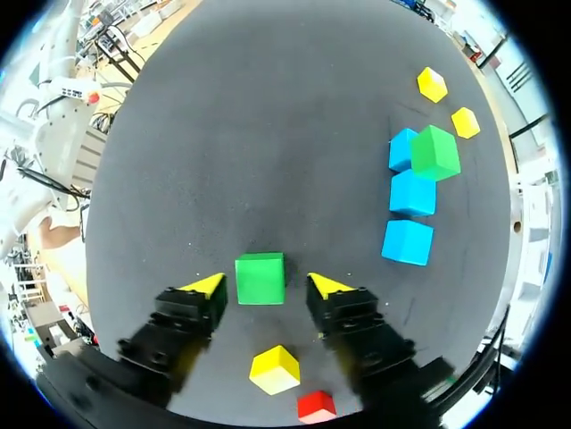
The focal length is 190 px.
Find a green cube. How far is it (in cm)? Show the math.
Position in the image: (260, 279)
Edges: (236, 278), (284, 278)
Apparent size = 284 - 236 = 48 px
Physical size ≈ 2.8 cm
Depth = focal length * physical size / apparent size = 190 * 2.8 / 48 = 11.1 cm
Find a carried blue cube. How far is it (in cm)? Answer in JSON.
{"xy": [407, 245], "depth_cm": 10.5}
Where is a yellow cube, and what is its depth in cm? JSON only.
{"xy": [272, 361], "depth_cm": 11.0}
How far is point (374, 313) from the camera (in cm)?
6.8
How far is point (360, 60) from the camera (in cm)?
15.4
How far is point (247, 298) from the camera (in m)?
0.11
